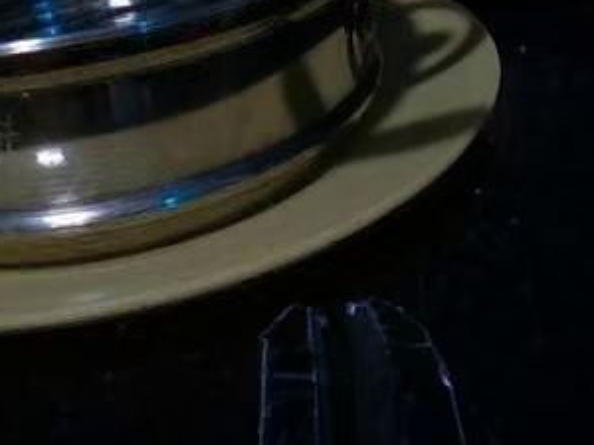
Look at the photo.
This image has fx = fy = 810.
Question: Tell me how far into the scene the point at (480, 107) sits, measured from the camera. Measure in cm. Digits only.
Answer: 19.8

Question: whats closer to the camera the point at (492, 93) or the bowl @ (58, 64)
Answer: bowl @ (58, 64)

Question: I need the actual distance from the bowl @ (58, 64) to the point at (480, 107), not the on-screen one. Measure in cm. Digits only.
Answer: 10.1

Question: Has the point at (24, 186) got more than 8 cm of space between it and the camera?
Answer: Yes

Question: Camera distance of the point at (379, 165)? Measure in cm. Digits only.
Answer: 18.8

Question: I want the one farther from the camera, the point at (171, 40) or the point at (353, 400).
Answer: point at (171, 40)

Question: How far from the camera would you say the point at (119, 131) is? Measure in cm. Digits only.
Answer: 16.2

